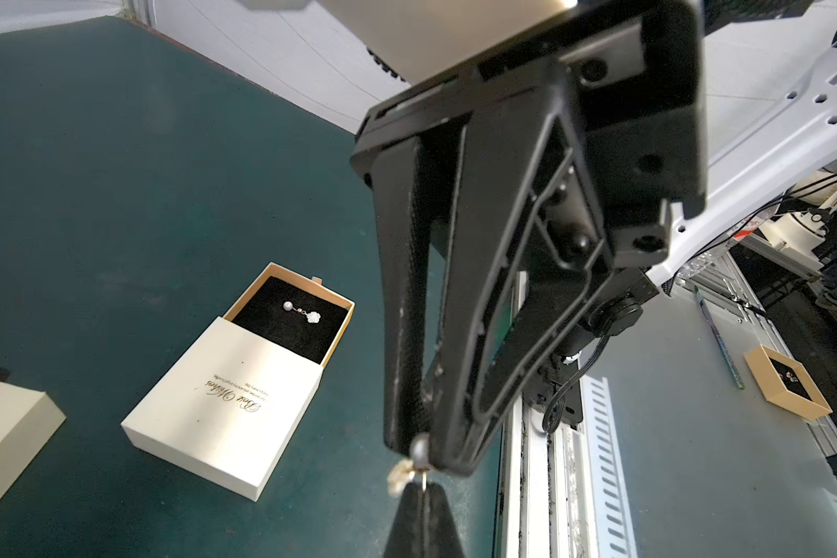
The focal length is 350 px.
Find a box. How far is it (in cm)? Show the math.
Position in the image: (229, 405)
Edges: (192, 344), (308, 406)
Span in pixels = √((308 - 192)² + (406 - 344)²) = 132 px
True span ≈ 9.2 cm
Distance = focal length × true span / span in pixels = 350 × 9.2 / 132 = 24.4 cm
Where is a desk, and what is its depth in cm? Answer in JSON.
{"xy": [88, 164], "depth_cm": 35.8}
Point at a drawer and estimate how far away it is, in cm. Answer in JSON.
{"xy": [342, 323], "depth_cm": 32.8}
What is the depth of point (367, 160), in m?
0.110
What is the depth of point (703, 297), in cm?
66.0
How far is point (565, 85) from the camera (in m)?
0.081
